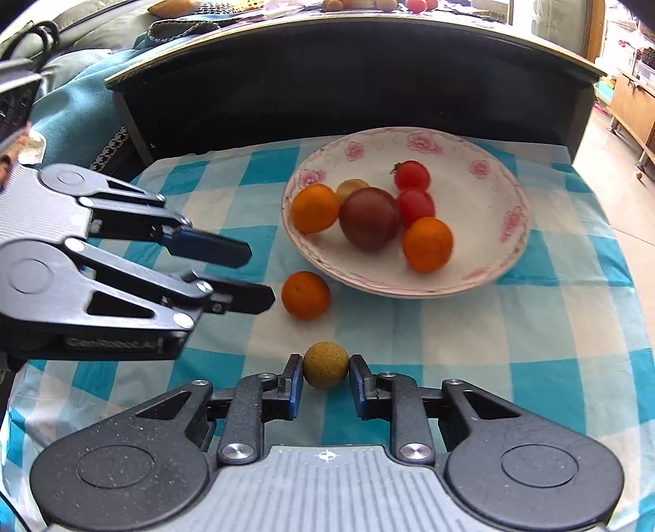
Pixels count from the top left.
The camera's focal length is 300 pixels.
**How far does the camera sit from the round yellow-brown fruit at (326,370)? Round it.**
About 13 cm from the camera.

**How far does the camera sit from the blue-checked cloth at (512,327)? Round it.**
About 17 cm from the camera.

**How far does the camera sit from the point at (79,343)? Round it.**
About 7 cm from the camera.

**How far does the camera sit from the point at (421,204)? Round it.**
About 20 cm from the camera.

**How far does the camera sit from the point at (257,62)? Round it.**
About 25 cm from the camera.

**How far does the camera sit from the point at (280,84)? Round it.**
About 27 cm from the camera.

